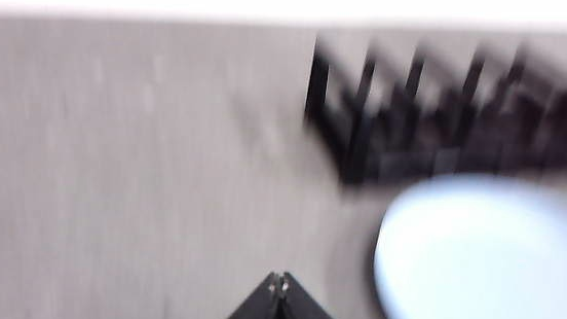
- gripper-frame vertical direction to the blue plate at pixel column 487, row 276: Down
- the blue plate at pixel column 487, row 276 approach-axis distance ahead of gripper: 15.4 cm
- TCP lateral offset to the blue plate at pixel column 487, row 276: Right: 13.7 cm
